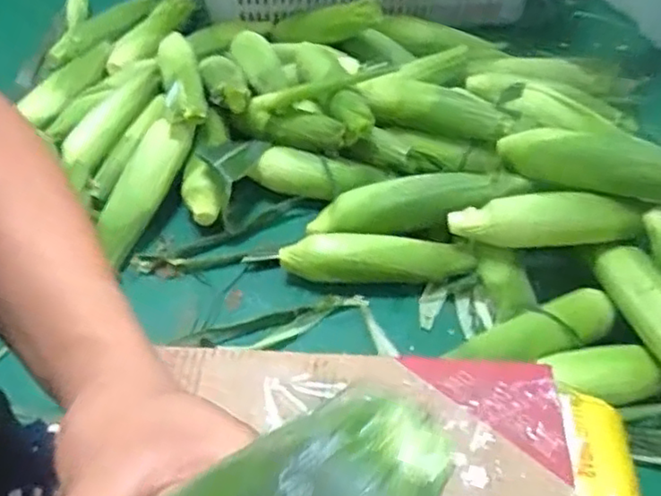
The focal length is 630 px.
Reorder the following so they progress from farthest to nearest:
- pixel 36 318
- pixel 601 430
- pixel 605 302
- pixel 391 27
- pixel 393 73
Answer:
pixel 391 27
pixel 393 73
pixel 605 302
pixel 601 430
pixel 36 318

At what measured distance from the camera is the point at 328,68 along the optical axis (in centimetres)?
82.7

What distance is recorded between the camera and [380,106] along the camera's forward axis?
2.617 feet

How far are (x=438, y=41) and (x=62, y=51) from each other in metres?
0.58

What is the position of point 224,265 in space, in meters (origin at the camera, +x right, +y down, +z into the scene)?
(-0.126, 0.021, 0.749)

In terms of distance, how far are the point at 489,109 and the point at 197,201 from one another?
36.7cm

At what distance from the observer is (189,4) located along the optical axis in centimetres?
106.4

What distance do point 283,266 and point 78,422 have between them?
0.48m

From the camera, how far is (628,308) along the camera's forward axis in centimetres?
61.5

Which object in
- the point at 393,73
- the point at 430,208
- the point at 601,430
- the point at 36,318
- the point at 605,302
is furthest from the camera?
the point at 393,73

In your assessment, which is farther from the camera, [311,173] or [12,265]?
[311,173]

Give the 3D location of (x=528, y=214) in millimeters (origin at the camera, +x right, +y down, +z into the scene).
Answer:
(207, -35, 657)

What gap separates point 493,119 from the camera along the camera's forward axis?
0.74 m

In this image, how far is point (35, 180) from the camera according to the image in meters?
0.34

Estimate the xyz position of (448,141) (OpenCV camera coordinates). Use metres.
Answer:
(0.145, -0.130, 0.772)

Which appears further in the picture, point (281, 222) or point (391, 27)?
point (391, 27)

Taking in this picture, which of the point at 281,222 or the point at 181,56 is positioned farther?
the point at 181,56

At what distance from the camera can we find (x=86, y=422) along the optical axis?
248 millimetres

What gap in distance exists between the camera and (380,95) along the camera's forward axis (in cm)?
79.0

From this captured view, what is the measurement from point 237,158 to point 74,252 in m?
0.50

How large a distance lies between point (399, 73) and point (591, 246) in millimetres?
339

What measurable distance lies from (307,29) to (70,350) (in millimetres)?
796

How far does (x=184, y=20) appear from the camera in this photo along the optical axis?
1052 millimetres
